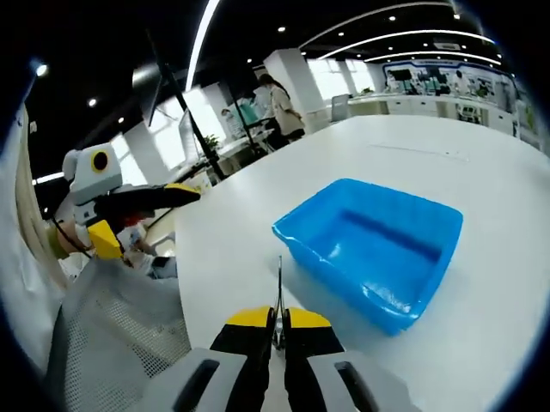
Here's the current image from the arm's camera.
the surface at [175, 287] depth value ... 26.0 centimeters
the surface at [424, 167] z distance from camera ... 26.0 centimeters
measured depth of the surface at [425, 190] ... 21.5 centimeters
further back: the surface at [257, 102] or the surface at [191, 155] ... The surface at [257, 102]
more distant: the surface at [290, 305] or the surface at [302, 182] ... The surface at [302, 182]
